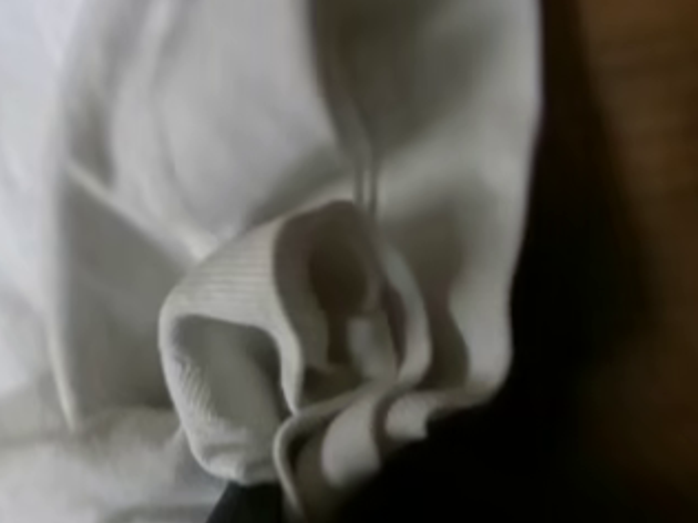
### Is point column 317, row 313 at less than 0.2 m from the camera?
yes

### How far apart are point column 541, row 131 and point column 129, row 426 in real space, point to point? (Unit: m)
Point column 129, row 426 lies at a distance from point column 541, row 131 of about 0.085 m.

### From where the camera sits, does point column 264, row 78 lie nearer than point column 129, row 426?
yes

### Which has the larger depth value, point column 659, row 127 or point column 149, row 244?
When point column 659, row 127 and point column 149, row 244 are compared by camera distance, the farther is point column 149, row 244.

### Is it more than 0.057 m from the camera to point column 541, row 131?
yes

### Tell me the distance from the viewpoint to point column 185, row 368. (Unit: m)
From the lens, point column 185, row 368 is about 0.105 m away.

